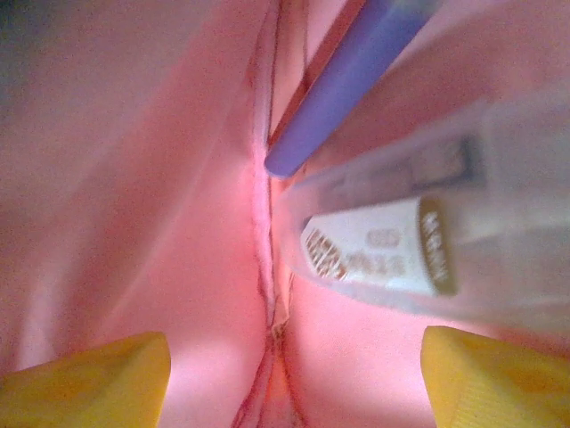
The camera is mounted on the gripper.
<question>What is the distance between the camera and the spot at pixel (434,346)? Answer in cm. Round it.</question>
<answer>~9cm.</answer>
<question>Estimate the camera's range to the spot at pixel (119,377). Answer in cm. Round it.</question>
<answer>~7cm.</answer>
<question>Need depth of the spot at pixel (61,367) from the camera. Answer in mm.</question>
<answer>~72mm.</answer>
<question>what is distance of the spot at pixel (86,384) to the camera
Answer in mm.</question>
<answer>~66mm.</answer>
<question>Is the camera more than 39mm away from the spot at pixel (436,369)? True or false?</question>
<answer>True.</answer>
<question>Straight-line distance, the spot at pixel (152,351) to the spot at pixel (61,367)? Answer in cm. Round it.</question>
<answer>~2cm.</answer>
